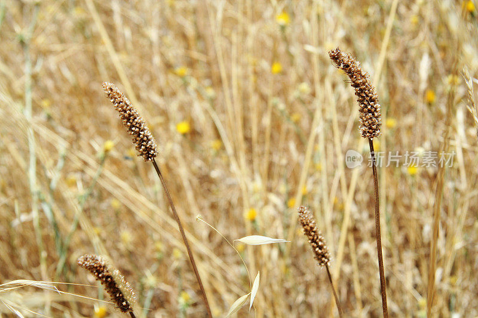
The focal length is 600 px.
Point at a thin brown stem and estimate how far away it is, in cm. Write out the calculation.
Position in the image: (184, 238)
Edges: (153, 158), (211, 317)
Size in the image = √((211 − 153)² + (317 − 158)²) = 169 px
True size ≈ 9.5 cm
Distance from the camera = focal length × true size ÷ size in the image = 600 × 9.5 ÷ 169 = 33.7 cm
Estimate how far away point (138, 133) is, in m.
0.320
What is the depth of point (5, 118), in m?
0.484
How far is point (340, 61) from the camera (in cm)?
30.6
